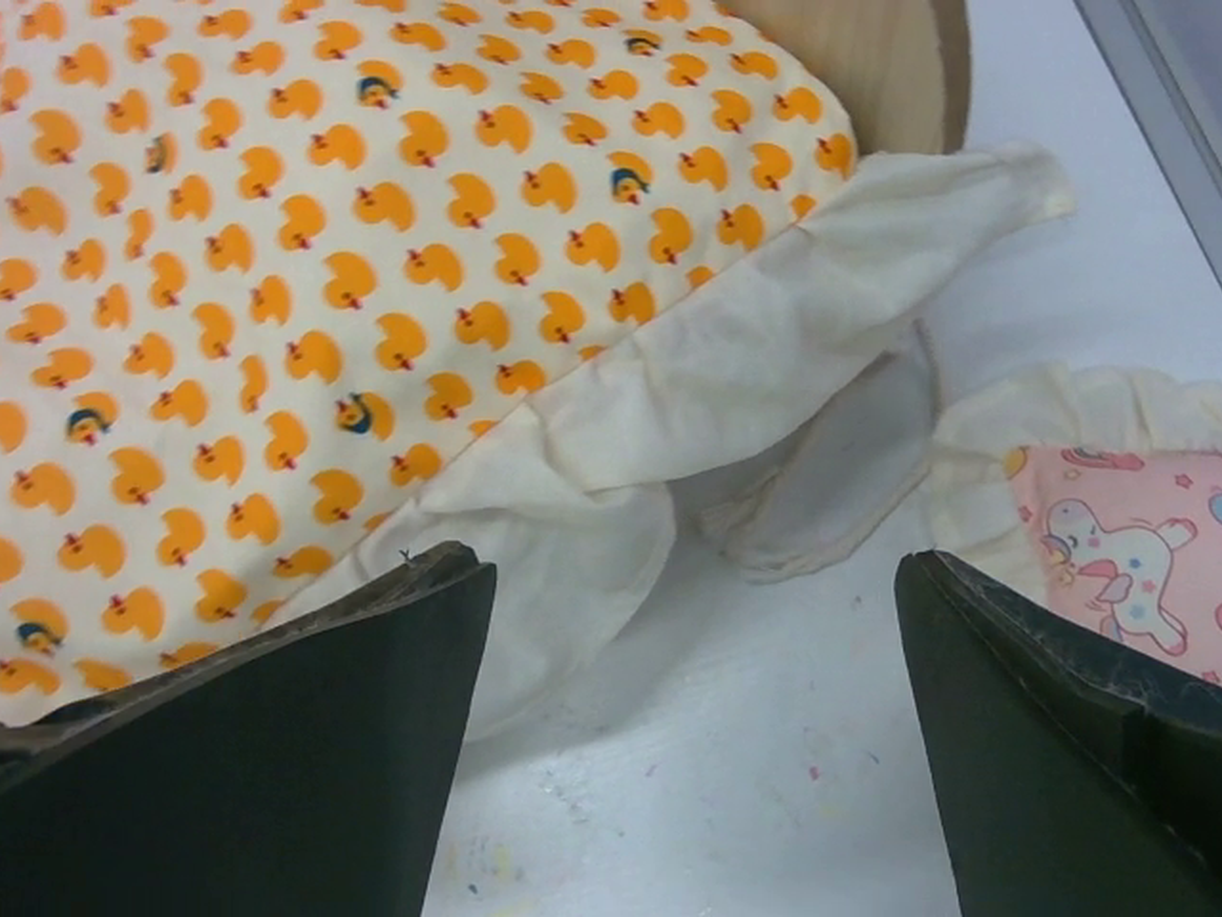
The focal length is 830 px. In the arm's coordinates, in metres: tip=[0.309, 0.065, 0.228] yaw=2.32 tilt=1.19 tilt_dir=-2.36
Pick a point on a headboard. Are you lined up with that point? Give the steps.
Headboard: pixel (883, 48)
Spot straight below the gripper: (730, 660)
Error right in the picture ~ 0.054 m
Error up in the picture ~ 0.170 m
Picture right, in the arm's axes = (cos(yaw), sin(yaw)) = (cos(2.32), sin(2.32)) = (-0.681, 0.732)
Picture up, in the arm's axes = (-sin(yaw), cos(yaw)) = (-0.732, -0.681)
Move = error right * picture right + error up * picture up = 0.054 * (-0.681, 0.732) + 0.170 * (-0.732, -0.681) = (-0.161, -0.076) m
Target = tip + move = (0.309, 0.065) + (-0.161, -0.076) = (0.148, -0.011) m
Distance to move = sqrt((-0.161)**2 + (-0.076)**2) = 0.178 m
Lined up (within 0.02 m)? 0.178 >= 0.02, so no
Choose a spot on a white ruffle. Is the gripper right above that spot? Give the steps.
White ruffle: pixel (1102, 409)
Spot straight below the gripper: (730, 660)
Error right in the picture ~ 0.164 m
Error up in the picture ~ 0.103 m
Picture right, in the arm's axes = (cos(yaw), sin(yaw)) = (cos(2.32), sin(2.32)) = (-0.681, 0.732)
Picture up, in the arm's axes = (-sin(yaw), cos(yaw)) = (-0.732, -0.681)
Move = error right * picture right + error up * picture up = 0.164 * (-0.681, 0.732) + 0.103 * (-0.732, -0.681) = (-0.187, 0.050) m
Target = tip + move = (0.309, 0.065) + (-0.187, 0.050) = (0.122, 0.115) m
Distance to move = sqrt((-0.187)**2 + 0.050**2) = 0.194 m
Lined up (within 0.02 m)? 0.194 >= 0.02, so no
